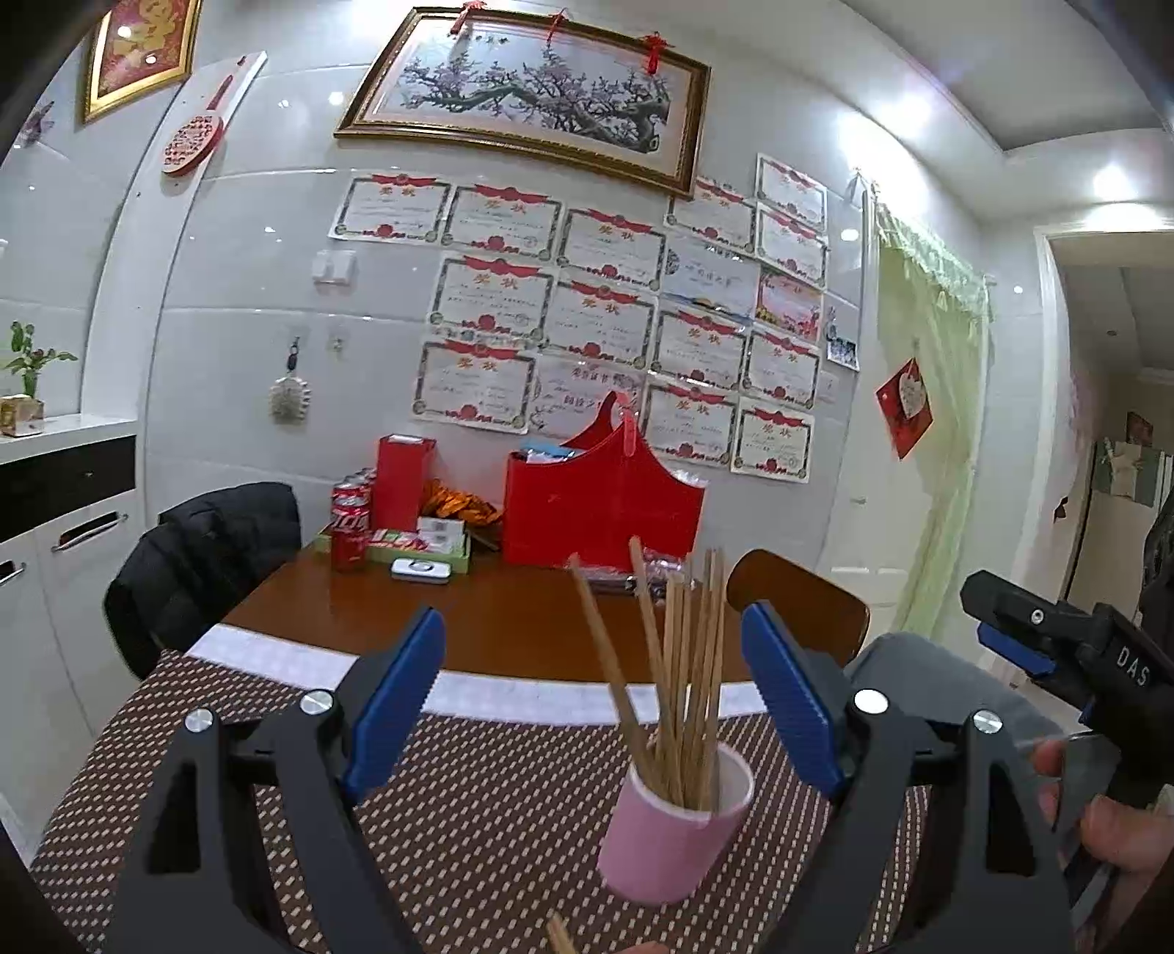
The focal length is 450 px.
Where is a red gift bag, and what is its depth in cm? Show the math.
Position in the image: (585, 505)
Edges: (506, 476), (688, 483)
Apparent span = √((688 − 506)² + (483 − 476)²) = 182 px
Physical span ≈ 37.5 cm
Depth = focal length × physical span / apparent span = 450 × 37.5 / 182 = 92.7 cm
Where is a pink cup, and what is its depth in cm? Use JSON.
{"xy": [658, 849], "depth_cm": 20.2}
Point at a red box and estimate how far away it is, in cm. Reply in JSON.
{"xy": [405, 459], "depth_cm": 85.6}
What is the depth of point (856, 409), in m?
1.272
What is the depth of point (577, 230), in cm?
97.8
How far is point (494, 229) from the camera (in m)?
0.932
